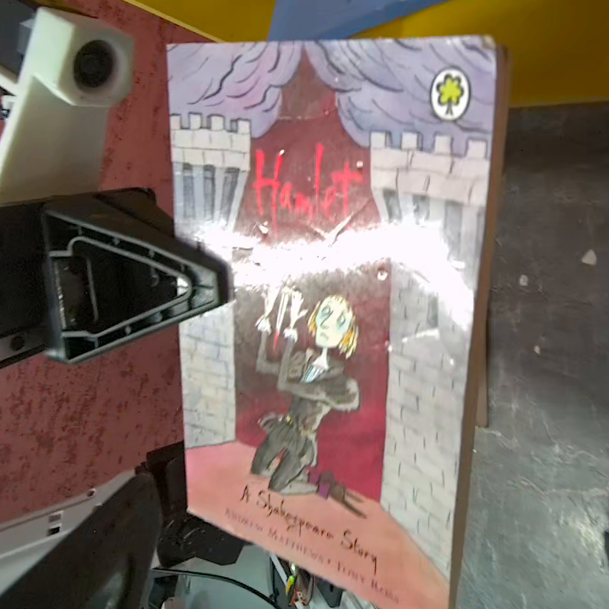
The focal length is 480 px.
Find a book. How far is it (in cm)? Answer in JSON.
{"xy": [336, 145], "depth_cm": 15.5}
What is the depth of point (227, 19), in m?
0.40
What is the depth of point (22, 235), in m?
0.19
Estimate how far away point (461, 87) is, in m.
0.13
